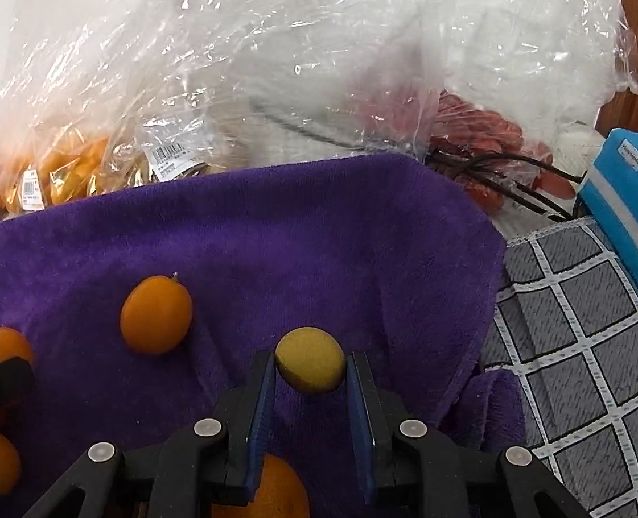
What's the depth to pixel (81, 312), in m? Around 0.166 meters.
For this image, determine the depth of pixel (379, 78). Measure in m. Maybe 0.163 meters.
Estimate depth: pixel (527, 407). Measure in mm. Maybe 117 millimeters.
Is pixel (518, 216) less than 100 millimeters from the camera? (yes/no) No
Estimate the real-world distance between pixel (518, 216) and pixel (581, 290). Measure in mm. My estimate is 59 millimeters.
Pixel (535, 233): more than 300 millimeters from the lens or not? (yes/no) No
